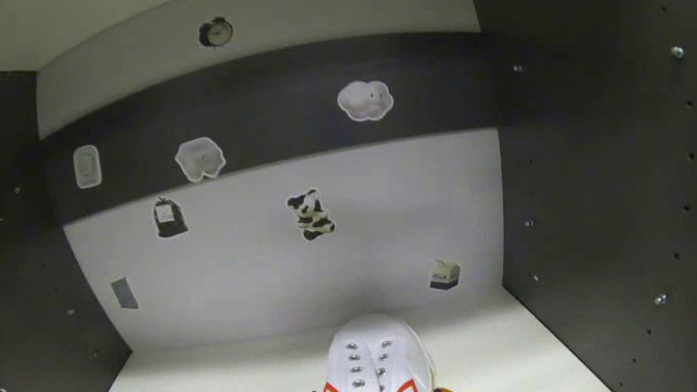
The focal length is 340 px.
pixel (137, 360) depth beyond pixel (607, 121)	169 mm.
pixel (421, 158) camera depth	310 mm.
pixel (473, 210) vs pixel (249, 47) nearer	Pixel (249, 47).
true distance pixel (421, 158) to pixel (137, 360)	462 mm.
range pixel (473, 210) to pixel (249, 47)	286 mm.
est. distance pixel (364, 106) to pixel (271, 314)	266 mm.
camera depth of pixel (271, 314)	342 mm.
